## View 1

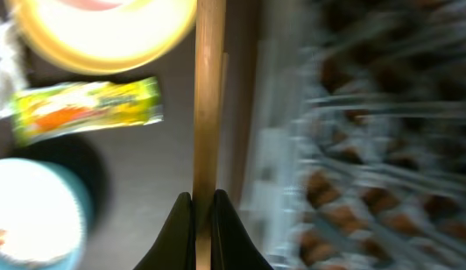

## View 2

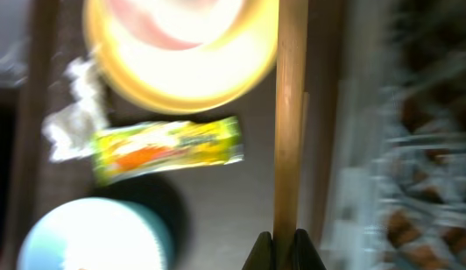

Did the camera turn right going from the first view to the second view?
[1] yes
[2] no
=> 2
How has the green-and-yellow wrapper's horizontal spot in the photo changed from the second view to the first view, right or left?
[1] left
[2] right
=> 1
